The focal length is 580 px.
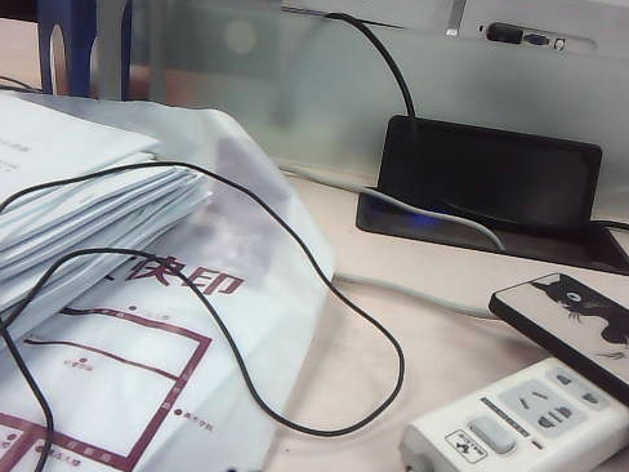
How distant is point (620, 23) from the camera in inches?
28.31

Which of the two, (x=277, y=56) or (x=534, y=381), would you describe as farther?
(x=277, y=56)

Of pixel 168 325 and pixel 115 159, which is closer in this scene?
pixel 168 325

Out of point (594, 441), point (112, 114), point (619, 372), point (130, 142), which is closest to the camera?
point (594, 441)

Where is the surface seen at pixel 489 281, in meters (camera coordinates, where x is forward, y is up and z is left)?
(0.502, -0.039, -0.149)

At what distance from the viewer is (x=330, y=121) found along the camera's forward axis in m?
0.674

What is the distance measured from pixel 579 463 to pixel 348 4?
0.696m

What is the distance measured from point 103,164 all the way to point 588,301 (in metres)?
0.342

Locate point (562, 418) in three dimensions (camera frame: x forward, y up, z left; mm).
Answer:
(308, -95, -129)

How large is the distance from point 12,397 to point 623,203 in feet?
2.120

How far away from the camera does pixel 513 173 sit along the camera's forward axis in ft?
2.079

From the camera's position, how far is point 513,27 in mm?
756

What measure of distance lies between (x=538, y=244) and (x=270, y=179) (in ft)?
0.955

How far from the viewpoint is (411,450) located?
0.951 ft

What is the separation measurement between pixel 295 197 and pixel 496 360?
187 mm

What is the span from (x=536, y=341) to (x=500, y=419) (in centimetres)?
8.1

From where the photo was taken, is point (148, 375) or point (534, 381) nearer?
point (148, 375)

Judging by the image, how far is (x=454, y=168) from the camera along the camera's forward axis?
0.636 meters

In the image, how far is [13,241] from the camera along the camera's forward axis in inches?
12.19

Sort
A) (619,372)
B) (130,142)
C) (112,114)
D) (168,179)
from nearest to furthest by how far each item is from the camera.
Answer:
(619,372) → (168,179) → (130,142) → (112,114)

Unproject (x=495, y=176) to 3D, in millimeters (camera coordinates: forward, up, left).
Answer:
(634, 64, -194)

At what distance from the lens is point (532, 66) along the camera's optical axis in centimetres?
62.0

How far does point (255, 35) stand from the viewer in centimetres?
63.8
